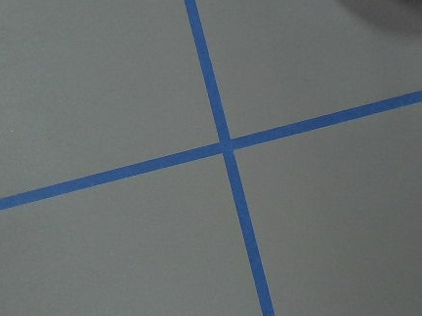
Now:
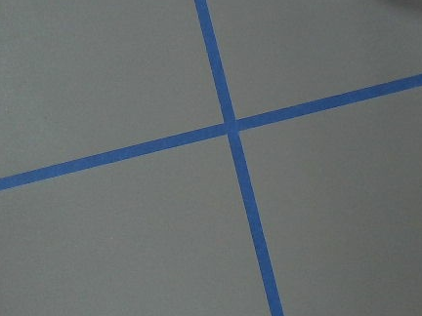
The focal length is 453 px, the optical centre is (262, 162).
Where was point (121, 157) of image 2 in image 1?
[121, 176]
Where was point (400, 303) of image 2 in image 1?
[390, 315]
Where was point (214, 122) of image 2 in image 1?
[209, 141]
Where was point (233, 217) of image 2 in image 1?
[229, 233]
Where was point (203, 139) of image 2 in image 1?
[199, 158]
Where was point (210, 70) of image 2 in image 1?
[206, 92]
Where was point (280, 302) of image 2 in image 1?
[275, 315]
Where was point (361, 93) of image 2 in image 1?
[350, 112]
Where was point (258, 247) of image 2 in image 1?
[252, 261]
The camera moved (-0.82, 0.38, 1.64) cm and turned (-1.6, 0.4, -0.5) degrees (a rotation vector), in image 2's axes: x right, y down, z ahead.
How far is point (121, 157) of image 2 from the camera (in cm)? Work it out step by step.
In image 1: (121, 176)
Lens distortion: small
With the camera's turn undone = (121, 176) rotated by (1.6, -0.4, 0.5) degrees = (118, 162)
Disparity in y = 162 - 157 = 5 px, too small to triangulate
Estimated depth: about 38.5 cm
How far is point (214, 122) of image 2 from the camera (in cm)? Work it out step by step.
In image 1: (209, 141)
Lens distortion: small
With the camera's turn undone = (209, 141) rotated by (1.6, -0.4, 0.5) degrees = (206, 128)
Disparity in x = 206 - 214 = -8 px, too small to triangulate
Estimated depth: about 38.6 cm
